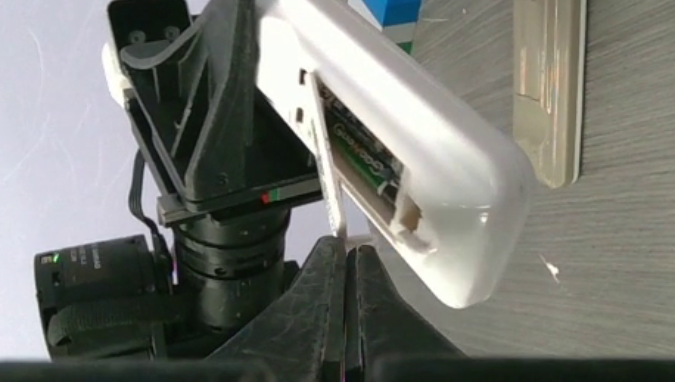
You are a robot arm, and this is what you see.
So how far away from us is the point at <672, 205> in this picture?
approximately 0.315 m
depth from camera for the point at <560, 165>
approximately 0.365 m
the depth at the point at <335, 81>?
approximately 0.176 m
